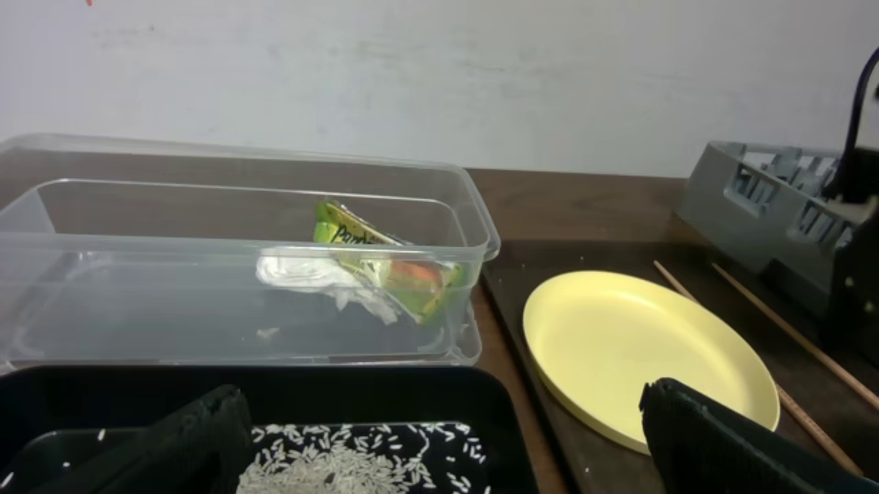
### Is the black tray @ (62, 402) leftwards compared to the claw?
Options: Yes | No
Yes

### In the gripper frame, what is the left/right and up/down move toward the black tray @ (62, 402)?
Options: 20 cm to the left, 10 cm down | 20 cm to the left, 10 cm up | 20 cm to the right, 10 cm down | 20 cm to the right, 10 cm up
20 cm to the left, 10 cm down

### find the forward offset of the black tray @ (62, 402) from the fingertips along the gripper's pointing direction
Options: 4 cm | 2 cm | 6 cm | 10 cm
10 cm

